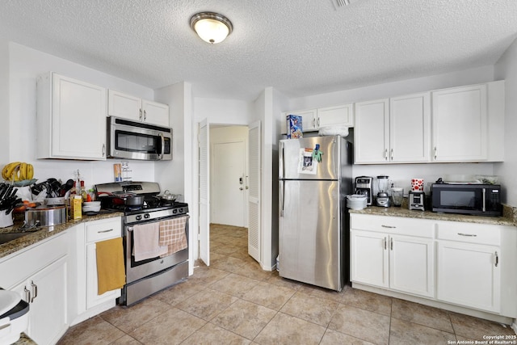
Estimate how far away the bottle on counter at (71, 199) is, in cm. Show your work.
Edge pixels: (73, 179), (70, 219)
True size ≈ 37.0 cm
Size in pixels = √((73 - 70)² + (219 - 179)²) = 40 px
Focal length ≈ 240 px
Depth = focal length × true size / size in pixels = 240 × 37.0 / 40 = 222.0 cm
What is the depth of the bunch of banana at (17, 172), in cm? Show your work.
Edge pixels: (1, 173), (34, 169)
True size ≈ 26.7 cm
Size in pixels = √((34 - 1)² + (173 - 169)²) = 33 px
Depth = focal length × true size / size in pixels = 240 × 26.7 / 33 = 194.2 cm
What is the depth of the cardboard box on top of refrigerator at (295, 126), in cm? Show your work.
Edge pixels: (294, 114), (294, 138)
True size ≈ 30.6 cm
Size in pixels = 138 - 114 = 24 px
Depth = focal length × true size / size in pixels = 240 × 30.6 / 24 = 306.0 cm
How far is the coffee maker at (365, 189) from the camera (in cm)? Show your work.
Edge pixels: (367, 176), (367, 205)
True size ≈ 36.1 cm
Size in pixels = 205 - 176 = 29 px
Depth = focal length × true size / size in pixels = 240 × 36.1 / 29 = 298.8 cm
